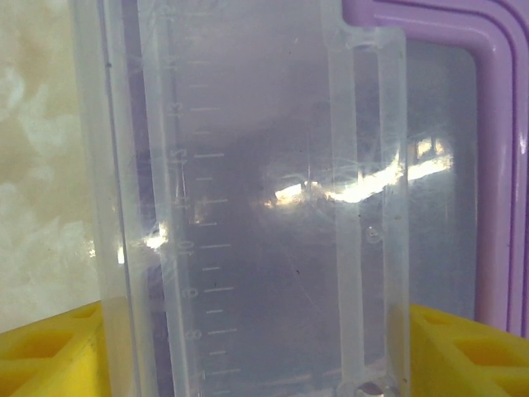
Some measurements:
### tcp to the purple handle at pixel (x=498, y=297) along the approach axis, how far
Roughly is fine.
Around 10 centimeters.

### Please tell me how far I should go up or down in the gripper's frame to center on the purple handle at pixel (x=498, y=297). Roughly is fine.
Down: 8 centimeters.

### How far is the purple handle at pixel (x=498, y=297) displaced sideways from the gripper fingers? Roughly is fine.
Right: 16 centimeters.

